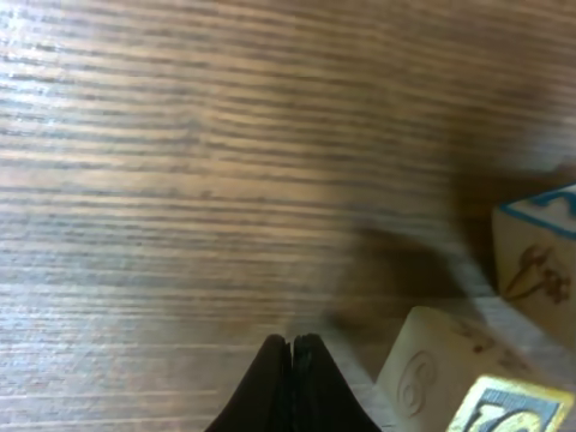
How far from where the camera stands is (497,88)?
0.318 ft

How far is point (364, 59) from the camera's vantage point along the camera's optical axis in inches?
3.55

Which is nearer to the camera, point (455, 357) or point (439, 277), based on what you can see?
point (455, 357)

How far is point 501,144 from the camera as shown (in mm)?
101

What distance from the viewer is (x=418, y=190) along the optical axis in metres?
0.101

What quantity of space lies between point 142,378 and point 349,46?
99 millimetres

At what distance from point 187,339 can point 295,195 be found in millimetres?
48

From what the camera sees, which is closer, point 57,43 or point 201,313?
point 57,43

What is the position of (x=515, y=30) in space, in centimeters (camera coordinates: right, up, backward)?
(5.6, 4.5, -9.4)

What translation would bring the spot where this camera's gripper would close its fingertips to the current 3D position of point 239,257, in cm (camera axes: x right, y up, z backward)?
(-1.4, 2.4, -0.4)

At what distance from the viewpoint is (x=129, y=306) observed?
9.8 cm

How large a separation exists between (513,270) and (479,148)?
3.4cm

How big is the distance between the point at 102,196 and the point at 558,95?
0.117 meters

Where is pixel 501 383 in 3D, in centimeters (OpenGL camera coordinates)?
(4.7, -3.7, -8.3)

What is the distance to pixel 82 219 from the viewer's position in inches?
3.58

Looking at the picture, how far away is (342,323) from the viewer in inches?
4.29

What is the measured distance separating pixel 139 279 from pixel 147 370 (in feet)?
0.087

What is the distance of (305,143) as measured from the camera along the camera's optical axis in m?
0.094

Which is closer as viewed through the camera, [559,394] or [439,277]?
[559,394]

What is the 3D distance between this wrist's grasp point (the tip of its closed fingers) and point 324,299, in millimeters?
18

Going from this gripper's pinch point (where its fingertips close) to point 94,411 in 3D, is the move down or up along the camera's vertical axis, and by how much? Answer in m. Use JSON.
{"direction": "down", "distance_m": 0.019}

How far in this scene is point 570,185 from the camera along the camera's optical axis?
10.8 centimetres

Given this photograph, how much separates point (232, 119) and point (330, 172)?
0.088ft

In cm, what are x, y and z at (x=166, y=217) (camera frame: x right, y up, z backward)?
(-2.9, 0.0, -9.4)

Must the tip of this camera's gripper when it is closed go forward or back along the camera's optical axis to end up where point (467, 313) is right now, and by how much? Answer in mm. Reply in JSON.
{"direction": "forward", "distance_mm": 19}
